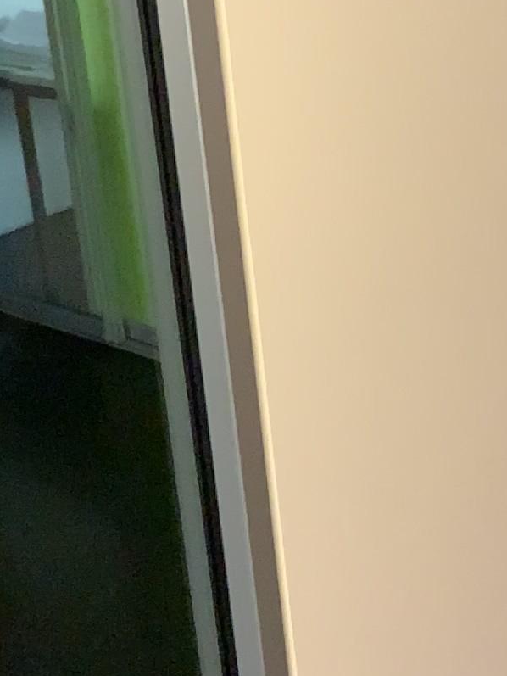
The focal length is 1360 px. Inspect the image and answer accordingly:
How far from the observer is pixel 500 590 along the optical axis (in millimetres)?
1625

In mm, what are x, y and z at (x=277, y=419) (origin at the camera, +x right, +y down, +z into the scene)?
(23, 73, 1262)

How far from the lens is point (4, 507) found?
3.13 meters

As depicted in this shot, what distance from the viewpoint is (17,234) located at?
174 inches

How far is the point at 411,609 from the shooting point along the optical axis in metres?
1.48

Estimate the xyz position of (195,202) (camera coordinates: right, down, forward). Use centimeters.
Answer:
(-5, -11, 114)

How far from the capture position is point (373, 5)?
1231 millimetres

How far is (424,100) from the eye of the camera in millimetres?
1321

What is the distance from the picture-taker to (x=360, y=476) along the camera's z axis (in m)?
1.38

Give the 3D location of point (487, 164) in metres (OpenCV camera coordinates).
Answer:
(0.25, -0.18, 1.43)

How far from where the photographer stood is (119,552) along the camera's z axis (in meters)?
2.91

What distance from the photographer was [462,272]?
143 cm
